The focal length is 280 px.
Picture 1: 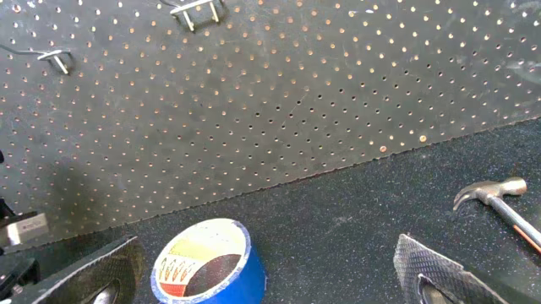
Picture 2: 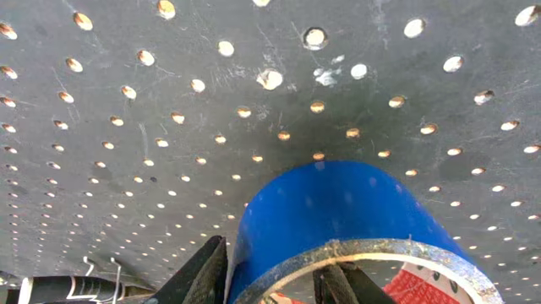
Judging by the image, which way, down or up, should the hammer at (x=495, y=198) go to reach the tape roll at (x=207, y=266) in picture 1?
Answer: down
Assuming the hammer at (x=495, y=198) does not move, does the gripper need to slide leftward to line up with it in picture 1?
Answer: Nope
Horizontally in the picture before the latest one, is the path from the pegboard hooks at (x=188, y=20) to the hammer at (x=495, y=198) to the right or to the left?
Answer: right
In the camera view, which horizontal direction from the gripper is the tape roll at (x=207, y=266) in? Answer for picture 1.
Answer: left
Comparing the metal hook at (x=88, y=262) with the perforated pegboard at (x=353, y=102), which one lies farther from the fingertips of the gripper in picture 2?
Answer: metal hook
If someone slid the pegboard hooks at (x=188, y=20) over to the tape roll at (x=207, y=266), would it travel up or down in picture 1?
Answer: down
